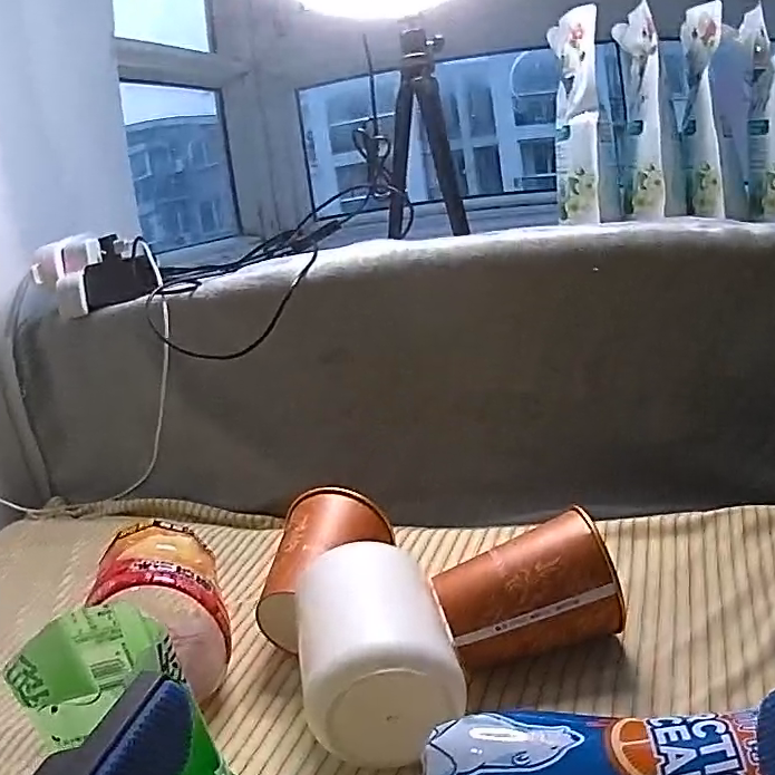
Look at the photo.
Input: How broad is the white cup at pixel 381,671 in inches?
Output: Around 2.6 inches.
